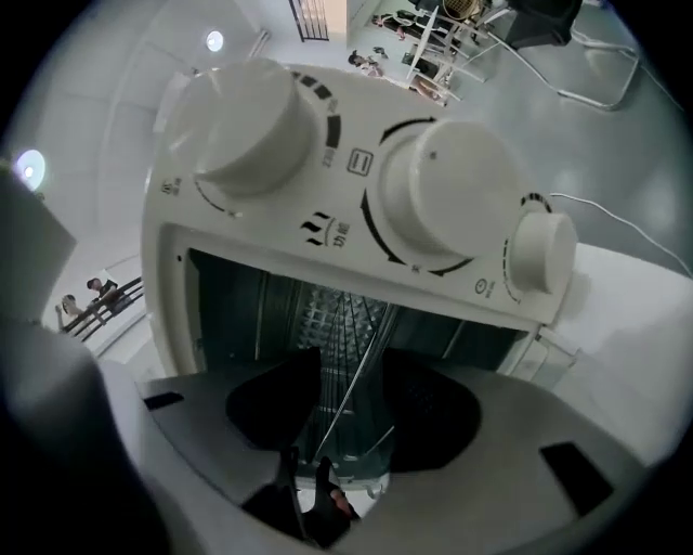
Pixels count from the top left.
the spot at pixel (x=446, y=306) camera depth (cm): 6.6
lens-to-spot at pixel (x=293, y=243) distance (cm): 4.9
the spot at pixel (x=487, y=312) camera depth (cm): 6.9
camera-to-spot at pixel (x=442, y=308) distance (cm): 6.6
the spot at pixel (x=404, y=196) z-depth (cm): 4.0
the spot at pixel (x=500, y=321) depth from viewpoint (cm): 7.2
